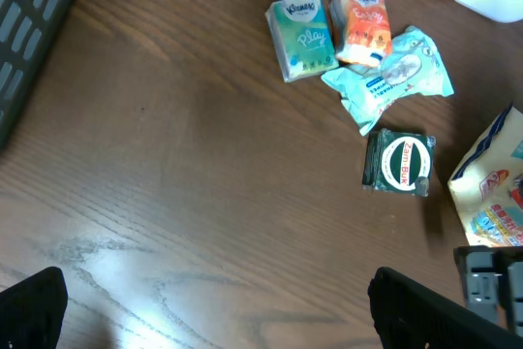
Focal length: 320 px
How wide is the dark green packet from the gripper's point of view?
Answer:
0.065 m.
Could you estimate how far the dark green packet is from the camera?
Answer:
0.322 m.
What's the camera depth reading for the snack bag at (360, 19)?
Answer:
0.288 m.
